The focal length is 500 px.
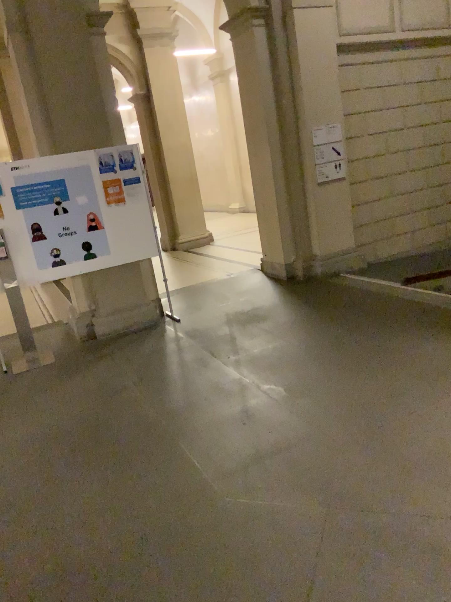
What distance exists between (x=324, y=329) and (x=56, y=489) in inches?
103

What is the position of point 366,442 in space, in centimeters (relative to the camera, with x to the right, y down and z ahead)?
(78, 81, 272)

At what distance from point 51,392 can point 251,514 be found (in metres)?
2.42

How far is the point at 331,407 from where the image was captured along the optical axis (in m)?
3.16

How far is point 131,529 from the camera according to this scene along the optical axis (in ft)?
7.75

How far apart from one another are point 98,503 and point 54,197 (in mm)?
3310

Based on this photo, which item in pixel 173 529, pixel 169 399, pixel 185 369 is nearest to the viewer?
pixel 173 529

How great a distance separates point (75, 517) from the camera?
2520 millimetres

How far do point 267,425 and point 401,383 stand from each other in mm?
961

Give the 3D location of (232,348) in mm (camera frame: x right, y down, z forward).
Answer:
(73, 478, 4441)

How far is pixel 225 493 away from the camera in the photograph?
249 centimetres

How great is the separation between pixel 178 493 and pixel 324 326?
7.88ft

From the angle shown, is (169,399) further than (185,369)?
No

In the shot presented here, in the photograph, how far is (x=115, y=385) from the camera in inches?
160

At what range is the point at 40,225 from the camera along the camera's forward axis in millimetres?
4957

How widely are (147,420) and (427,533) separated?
1.91 metres

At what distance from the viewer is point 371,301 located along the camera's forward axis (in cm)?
497

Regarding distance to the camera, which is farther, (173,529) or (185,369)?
(185,369)

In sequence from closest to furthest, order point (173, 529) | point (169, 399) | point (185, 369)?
point (173, 529)
point (169, 399)
point (185, 369)

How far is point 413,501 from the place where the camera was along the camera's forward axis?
2232 mm

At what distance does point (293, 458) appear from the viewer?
269 cm

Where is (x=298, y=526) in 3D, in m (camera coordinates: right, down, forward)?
(0.33, 1.02, 2.19)
